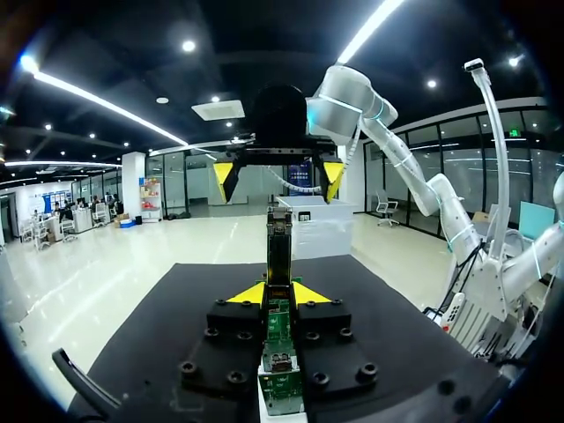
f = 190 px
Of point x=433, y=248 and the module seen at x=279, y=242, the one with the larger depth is point x=433, y=248.
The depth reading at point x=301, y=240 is 2.40 metres.
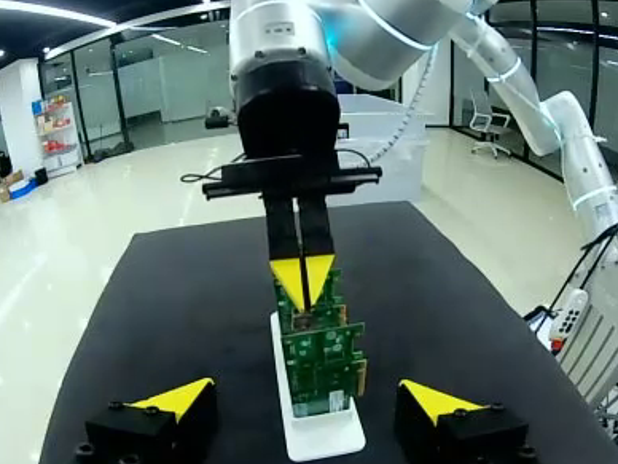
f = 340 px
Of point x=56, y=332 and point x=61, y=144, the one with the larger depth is point x=61, y=144.
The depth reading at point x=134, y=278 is 0.58 metres.
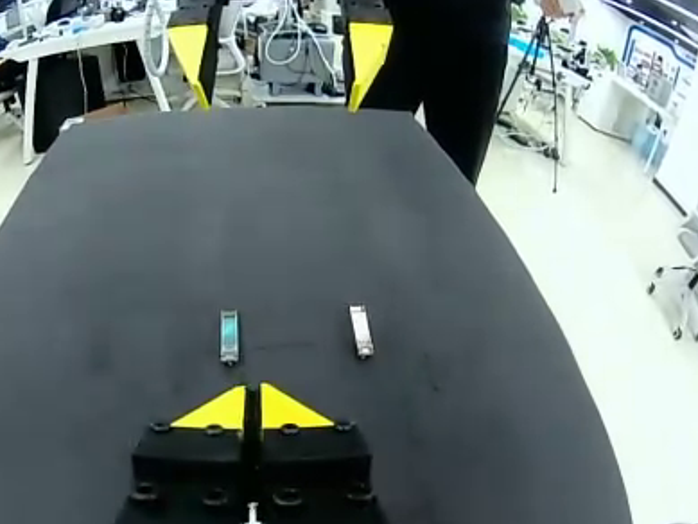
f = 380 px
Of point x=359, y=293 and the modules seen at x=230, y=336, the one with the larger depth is point x=359, y=293.
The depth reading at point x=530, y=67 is 1.99 metres.
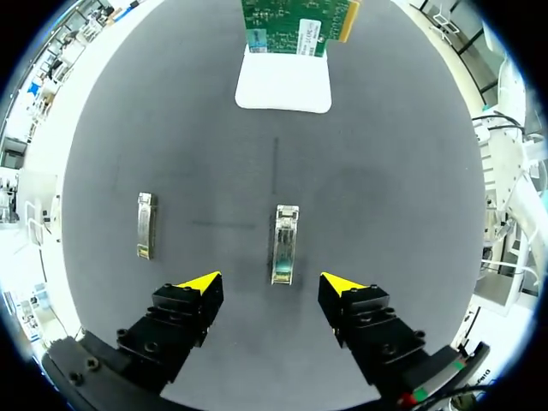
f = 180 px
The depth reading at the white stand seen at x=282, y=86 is 0.13 metres.
